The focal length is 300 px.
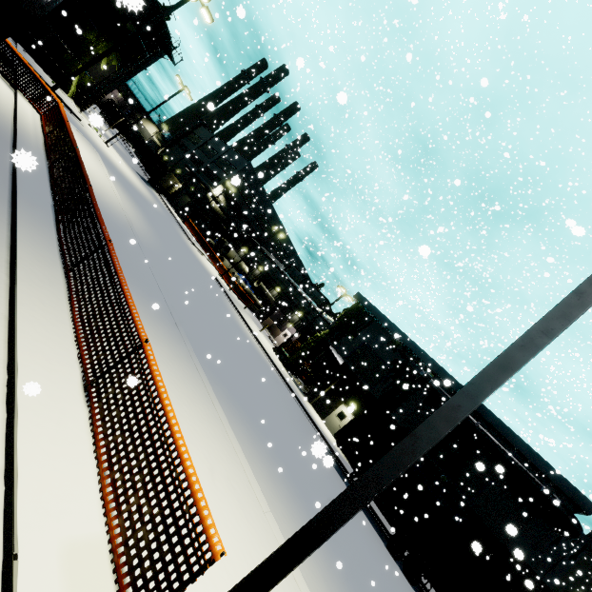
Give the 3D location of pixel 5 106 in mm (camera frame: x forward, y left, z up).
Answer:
(11146, 10474, 6839)

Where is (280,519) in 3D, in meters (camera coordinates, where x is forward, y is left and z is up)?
(7.59, 0.39, -5.60)

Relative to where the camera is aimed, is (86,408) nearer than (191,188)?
Yes

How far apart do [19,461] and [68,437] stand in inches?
25.7

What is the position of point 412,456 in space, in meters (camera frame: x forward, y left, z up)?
(2.49, -0.96, -1.32)

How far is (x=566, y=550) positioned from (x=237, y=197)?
68858 millimetres

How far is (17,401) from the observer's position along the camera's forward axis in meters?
3.43

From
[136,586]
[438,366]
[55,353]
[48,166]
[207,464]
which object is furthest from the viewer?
[438,366]

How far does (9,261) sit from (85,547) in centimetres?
476

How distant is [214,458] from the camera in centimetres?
629

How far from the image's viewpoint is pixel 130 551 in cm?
334

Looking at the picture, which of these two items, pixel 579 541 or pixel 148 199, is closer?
pixel 148 199

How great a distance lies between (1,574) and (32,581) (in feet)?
0.82

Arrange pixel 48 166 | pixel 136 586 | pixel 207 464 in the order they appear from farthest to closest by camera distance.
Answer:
pixel 48 166, pixel 207 464, pixel 136 586

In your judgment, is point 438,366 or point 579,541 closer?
point 438,366

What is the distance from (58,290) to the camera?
18.5 ft

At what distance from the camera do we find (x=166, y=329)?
903 centimetres

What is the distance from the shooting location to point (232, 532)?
16.7ft

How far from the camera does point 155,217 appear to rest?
87.1 ft

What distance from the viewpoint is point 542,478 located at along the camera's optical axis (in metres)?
20.3

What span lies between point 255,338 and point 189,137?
5581 centimetres

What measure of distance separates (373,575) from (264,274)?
42771 mm

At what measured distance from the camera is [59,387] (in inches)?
161
